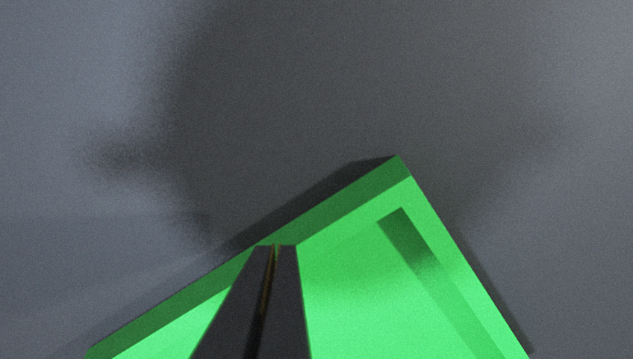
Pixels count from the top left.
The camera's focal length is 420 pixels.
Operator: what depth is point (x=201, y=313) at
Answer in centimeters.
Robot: 10.7 cm
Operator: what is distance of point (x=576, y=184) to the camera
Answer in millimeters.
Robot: 112 mm
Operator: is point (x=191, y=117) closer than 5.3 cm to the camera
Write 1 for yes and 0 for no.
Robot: 0
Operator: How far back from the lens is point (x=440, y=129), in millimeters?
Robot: 102 mm
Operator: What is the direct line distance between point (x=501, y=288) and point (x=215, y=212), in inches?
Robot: 3.5 in
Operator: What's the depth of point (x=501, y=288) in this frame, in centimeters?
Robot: 12.6 cm
